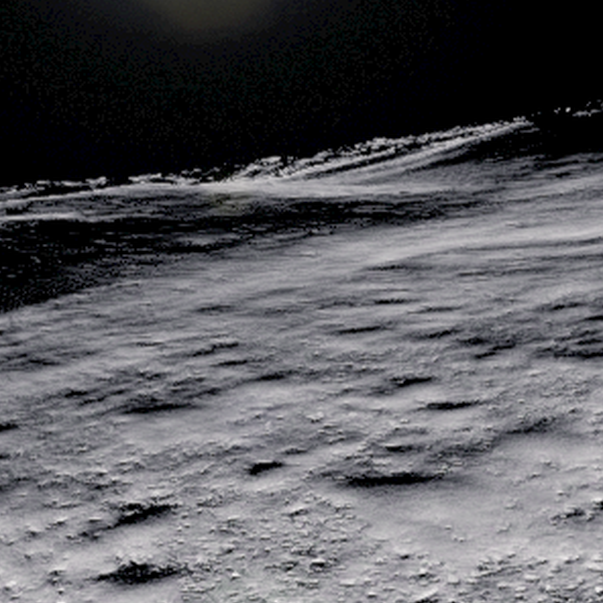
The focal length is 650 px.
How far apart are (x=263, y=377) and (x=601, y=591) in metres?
6.09

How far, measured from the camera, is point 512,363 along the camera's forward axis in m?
9.01

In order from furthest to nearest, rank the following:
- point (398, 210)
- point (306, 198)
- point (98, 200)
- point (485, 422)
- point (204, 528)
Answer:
point (98, 200)
point (306, 198)
point (398, 210)
point (485, 422)
point (204, 528)

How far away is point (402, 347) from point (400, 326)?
47.7 inches

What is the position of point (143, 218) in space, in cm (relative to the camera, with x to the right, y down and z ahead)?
(-690, -356, 2748)

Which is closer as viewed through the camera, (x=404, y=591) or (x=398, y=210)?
(x=404, y=591)

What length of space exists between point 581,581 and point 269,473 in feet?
9.99

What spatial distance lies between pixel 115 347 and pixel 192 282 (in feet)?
17.9

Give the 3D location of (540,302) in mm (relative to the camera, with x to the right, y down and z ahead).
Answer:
(4108, 9, 11877)

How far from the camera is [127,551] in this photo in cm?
540

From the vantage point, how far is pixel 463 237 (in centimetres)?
1941

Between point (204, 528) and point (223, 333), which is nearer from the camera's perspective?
point (204, 528)

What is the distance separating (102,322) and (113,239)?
1008 centimetres

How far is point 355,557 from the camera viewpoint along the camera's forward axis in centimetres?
492

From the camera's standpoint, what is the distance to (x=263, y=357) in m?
10.8

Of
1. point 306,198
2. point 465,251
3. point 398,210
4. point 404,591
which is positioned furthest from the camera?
point 306,198

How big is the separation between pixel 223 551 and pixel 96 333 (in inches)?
381

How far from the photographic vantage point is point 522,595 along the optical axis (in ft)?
14.1

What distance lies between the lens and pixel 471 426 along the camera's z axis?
7.07 metres

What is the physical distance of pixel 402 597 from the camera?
14.4 feet

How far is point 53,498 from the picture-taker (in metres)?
6.66

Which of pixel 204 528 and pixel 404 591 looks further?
pixel 204 528

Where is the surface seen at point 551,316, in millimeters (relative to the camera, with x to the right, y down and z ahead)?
(3947, 238, 10961)
